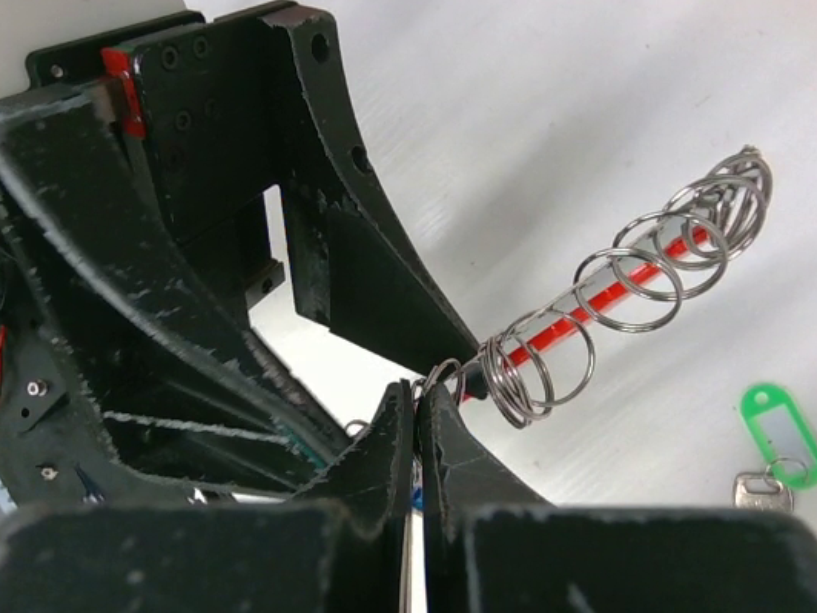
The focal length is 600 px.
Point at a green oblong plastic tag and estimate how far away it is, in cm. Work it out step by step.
Location: (764, 397)
Opposite edges: (755, 386), (810, 486)
Apparent size = √((810 - 755)² + (486 - 386)²) = 114 px
True size ≈ 4.9 cm
Depth = focal length · true size / apparent size = 600 · 4.9 / 114 = 25.8 cm
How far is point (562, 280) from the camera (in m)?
0.298
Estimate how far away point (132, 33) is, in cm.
13.8
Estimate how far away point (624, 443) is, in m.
0.288
